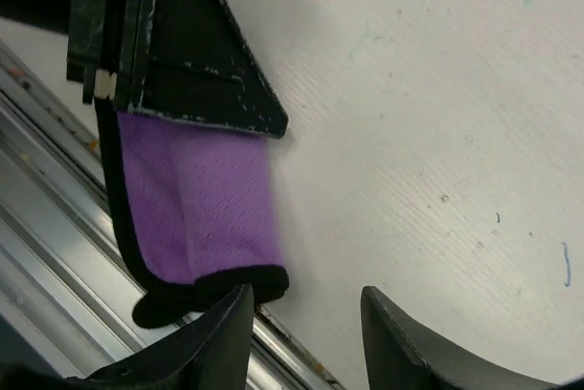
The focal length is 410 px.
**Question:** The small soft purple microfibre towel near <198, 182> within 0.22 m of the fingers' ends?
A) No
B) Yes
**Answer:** B

